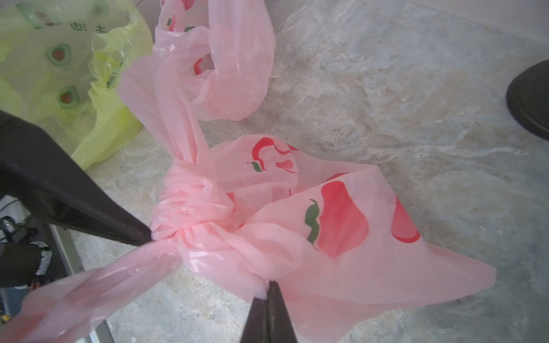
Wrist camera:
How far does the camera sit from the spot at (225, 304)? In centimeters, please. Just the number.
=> 25.9
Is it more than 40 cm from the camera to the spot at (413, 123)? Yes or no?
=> no
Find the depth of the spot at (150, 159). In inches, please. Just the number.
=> 14.5
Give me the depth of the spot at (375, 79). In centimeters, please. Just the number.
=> 31.8
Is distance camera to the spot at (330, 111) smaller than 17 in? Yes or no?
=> yes
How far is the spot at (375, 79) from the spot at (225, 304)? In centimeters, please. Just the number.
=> 39.5
